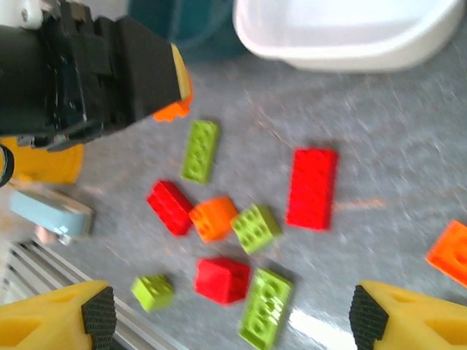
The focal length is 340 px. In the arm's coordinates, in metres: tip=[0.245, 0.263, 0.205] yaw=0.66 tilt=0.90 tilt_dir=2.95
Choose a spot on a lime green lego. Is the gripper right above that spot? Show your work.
Lime green lego: at (270, 289)
Spot straight below the gripper: (401, 255)
Offset right in the picture ~ -0.103 m
Offset up in the picture ~ -0.032 m
Picture right, in the arm's axes = (cos(yaw), sin(yaw)) = (cos(0.66), sin(0.66)) = (0.790, 0.613)
Picture up, in the arm's axes = (-sin(yaw), cos(yaw)) = (-0.613, 0.790)
Move = offset right * picture right + offset up * picture up = -0.103 * (0.790, 0.613) + (-0.032) * (-0.613, 0.790) = (-0.062, -0.088) m
Target = tip + move = (0.245, 0.263) + (-0.062, -0.088) = (0.183, 0.175) m
Length of the move = sqrt((-0.062)**2 + (-0.088)**2) = 0.108 m
Lined up (within 0.02 m)? 0.108 >= 0.02, so no
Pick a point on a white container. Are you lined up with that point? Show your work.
White container: at (316, 17)
Spot straight below the gripper: (401, 255)
Offset right in the picture ~ -0.051 m
Offset up in the picture ~ 0.204 m
Picture right, in the arm's axes = (cos(yaw), sin(yaw)) = (cos(0.66), sin(0.66)) = (0.790, 0.613)
Picture up, in the arm's axes = (-sin(yaw), cos(yaw)) = (-0.613, 0.790)
Move = offset right * picture right + offset up * picture up = -0.051 * (0.790, 0.613) + 0.204 * (-0.613, 0.790) = (-0.165, 0.130) m
Target = tip + move = (0.245, 0.263) + (-0.165, 0.130) = (0.080, 0.393) m
Length of the move = sqrt((-0.165)**2 + 0.130**2) = 0.210 m
Lined up (within 0.02 m)? 0.210 >= 0.02, so no
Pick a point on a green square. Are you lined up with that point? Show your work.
Green square: at (255, 226)
Spot straight below the gripper: (401, 255)
Offset right in the picture ~ -0.110 m
Offset up in the picture ~ 0.022 m
Picture right, in the arm's axes = (cos(yaw), sin(yaw)) = (cos(0.66), sin(0.66)) = (0.790, 0.613)
Picture up, in the arm's axes = (-sin(yaw), cos(yaw)) = (-0.613, 0.790)
Move = offset right * picture right + offset up * picture up = -0.110 * (0.790, 0.613) + 0.022 * (-0.613, 0.790) = (-0.100, -0.050) m
Target = tip + move = (0.245, 0.263) + (-0.100, -0.050) = (0.145, 0.213) m
Length of the move = sqrt((-0.100)**2 + (-0.050)**2) = 0.112 m
Lined up (within 0.02 m)? 0.112 >= 0.02, so no
